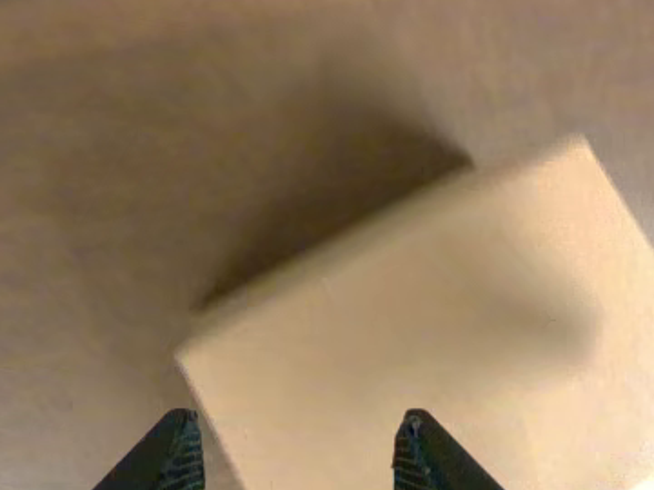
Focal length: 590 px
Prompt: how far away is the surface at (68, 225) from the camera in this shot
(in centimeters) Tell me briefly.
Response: Seen from the camera, the surface at (68, 225) lies at a depth of 31.9 centimeters.

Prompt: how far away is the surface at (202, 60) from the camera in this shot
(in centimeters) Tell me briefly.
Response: Seen from the camera, the surface at (202, 60) lies at a depth of 33.0 centimeters.

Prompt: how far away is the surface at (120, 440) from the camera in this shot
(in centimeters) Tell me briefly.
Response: Seen from the camera, the surface at (120, 440) lies at a depth of 32.9 centimeters.

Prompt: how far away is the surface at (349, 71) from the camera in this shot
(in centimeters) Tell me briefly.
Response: Seen from the camera, the surface at (349, 71) lies at a depth of 34.7 centimeters.

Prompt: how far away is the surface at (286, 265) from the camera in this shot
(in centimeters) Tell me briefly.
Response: Seen from the camera, the surface at (286, 265) lies at a depth of 34.3 centimeters.

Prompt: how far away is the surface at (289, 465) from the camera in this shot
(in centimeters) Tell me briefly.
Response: Seen from the camera, the surface at (289, 465) lies at a depth of 24.4 centimeters.

